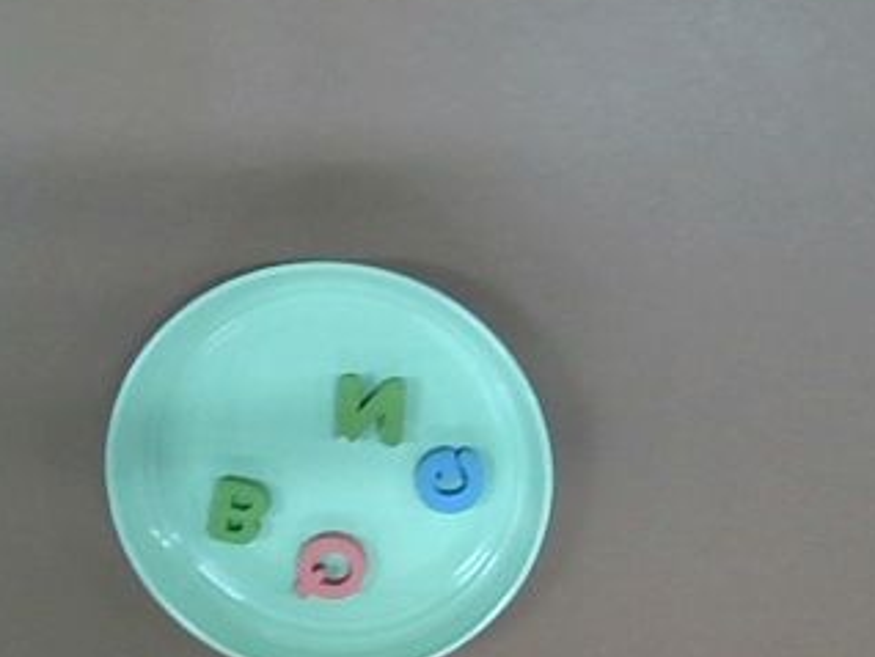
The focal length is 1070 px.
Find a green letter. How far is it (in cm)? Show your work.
Location: (240, 498)
Endpoints: (229, 542), (247, 479)
Span in the image = √((247 − 229)² + (542 − 479)²) = 66 px
True span ≈ 3.2 cm
Depth = focal length × true span / span in the image = 1070 × 3.2 / 66 = 51.9 cm
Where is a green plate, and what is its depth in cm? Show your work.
Location: (326, 457)
Endpoints: (174, 317), (484, 626)
Span in the image = √((484 − 174)² + (626 − 317)²) = 438 px
True span ≈ 19.7 cm
Depth = focal length × true span / span in the image = 1070 × 19.7 / 438 = 48.1 cm
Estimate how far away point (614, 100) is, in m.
0.455
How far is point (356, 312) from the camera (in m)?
0.475
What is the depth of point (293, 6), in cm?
44.2
